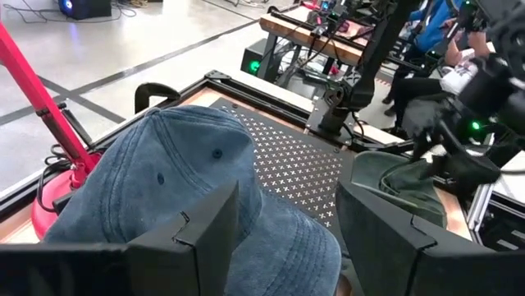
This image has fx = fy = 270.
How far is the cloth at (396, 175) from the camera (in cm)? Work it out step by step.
True size ≈ 20.3 cm
Edges: (357, 155), (438, 197)
Apparent size = √((438 - 357)² + (197 - 155)²) = 91 px
Distance from the camera = focal length · true size / apparent size = 270 · 20.3 / 91 = 60.2 cm
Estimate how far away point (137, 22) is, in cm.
312.6
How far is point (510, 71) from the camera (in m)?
0.34
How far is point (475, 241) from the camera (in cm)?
55.7
